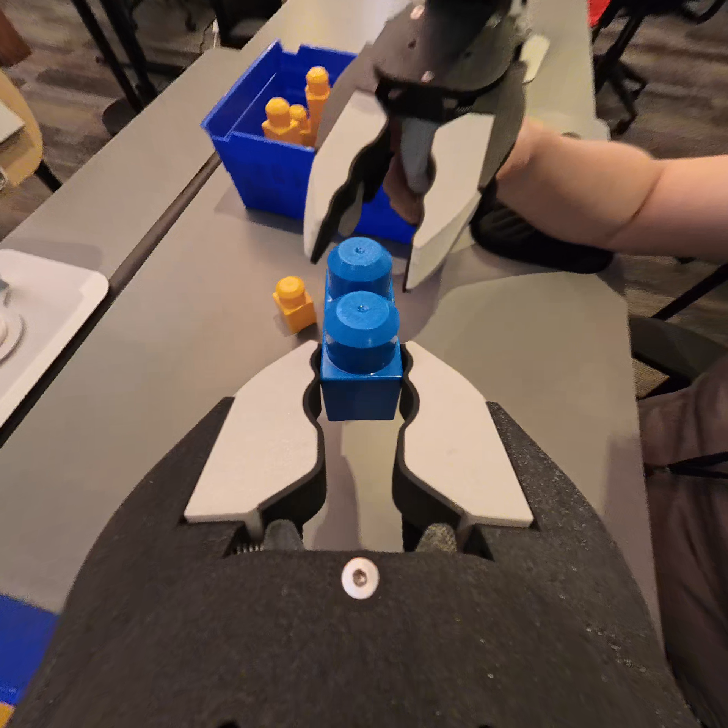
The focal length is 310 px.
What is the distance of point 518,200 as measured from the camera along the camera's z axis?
32.2cm

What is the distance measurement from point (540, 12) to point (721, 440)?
1.134 metres

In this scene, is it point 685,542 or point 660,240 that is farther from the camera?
point 660,240

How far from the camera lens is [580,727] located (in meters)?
0.037

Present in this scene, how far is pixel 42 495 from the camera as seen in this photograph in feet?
0.851

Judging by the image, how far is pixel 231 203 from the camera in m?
0.419

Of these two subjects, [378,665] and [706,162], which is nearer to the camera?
[378,665]

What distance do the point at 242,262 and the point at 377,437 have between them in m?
0.268

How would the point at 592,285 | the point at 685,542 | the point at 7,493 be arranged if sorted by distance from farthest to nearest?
1. the point at 592,285
2. the point at 685,542
3. the point at 7,493

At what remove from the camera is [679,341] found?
0.480 m

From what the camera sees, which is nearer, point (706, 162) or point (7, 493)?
point (7, 493)

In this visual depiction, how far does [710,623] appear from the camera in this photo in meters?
0.271

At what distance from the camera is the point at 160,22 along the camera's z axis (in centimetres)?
212.9

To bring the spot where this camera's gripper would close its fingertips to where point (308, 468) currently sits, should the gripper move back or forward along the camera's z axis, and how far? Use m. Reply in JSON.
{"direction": "back", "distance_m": 0.073}

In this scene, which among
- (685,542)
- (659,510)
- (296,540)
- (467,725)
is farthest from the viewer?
(659,510)

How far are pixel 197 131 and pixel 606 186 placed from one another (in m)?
0.571

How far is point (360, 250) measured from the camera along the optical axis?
12.4 cm

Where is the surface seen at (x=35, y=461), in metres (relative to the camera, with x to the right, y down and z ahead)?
(-0.291, 0.086, 0.271)

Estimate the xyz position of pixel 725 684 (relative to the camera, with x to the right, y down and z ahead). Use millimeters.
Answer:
(323, 287, 273)

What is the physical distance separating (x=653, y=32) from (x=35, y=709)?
13.455 ft

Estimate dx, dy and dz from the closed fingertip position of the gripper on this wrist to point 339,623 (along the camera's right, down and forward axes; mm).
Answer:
(-3, 46, -100)

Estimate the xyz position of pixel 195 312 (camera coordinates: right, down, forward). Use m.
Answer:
(-0.190, -0.058, 0.343)

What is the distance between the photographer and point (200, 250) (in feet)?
1.252

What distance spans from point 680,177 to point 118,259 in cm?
62.2

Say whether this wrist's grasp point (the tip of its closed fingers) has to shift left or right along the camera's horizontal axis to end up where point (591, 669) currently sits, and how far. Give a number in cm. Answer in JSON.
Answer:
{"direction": "right", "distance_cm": 3.1}

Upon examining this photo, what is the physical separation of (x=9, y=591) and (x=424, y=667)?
361mm

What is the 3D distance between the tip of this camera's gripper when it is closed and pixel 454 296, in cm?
26.1
